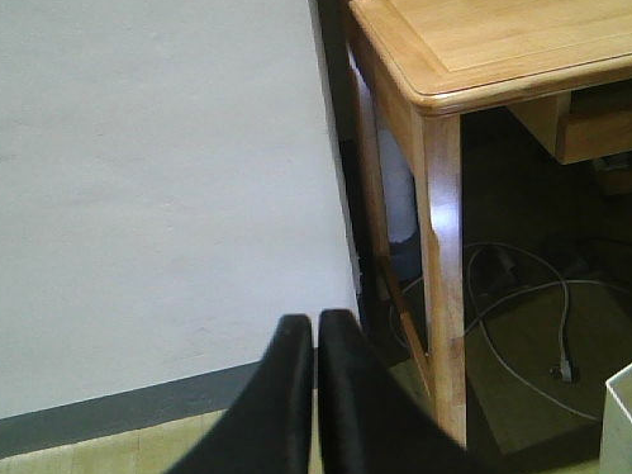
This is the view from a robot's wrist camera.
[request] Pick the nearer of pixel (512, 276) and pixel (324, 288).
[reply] Pixel (324, 288).
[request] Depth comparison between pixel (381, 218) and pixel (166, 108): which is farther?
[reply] Pixel (381, 218).
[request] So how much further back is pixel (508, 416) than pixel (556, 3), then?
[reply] 472 mm.
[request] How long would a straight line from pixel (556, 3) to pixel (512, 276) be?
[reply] 827 mm.
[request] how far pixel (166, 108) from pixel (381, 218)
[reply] 573 mm.
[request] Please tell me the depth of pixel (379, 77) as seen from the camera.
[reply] 743 mm.
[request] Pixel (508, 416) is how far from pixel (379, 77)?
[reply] 717 mm.
